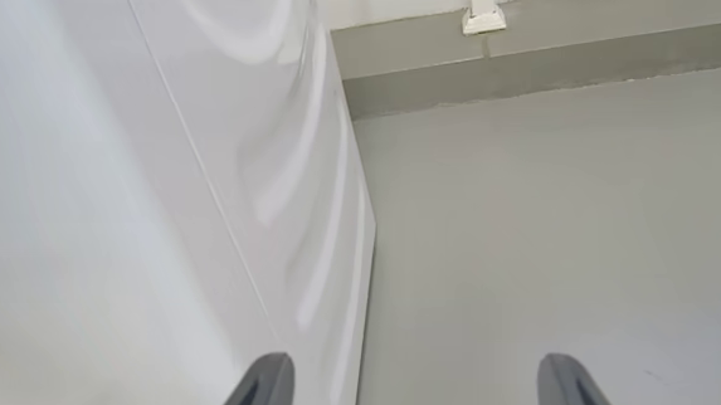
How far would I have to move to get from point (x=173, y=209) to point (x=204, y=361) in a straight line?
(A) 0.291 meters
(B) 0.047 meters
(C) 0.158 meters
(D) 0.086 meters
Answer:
(D)
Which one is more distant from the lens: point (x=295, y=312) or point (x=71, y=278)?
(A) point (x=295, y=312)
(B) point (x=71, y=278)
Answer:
(A)
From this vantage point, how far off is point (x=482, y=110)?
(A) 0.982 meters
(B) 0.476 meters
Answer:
(A)
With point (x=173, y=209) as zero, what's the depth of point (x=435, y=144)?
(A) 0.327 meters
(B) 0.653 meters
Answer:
(B)
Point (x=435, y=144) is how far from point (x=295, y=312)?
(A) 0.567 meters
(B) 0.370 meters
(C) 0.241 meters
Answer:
(A)
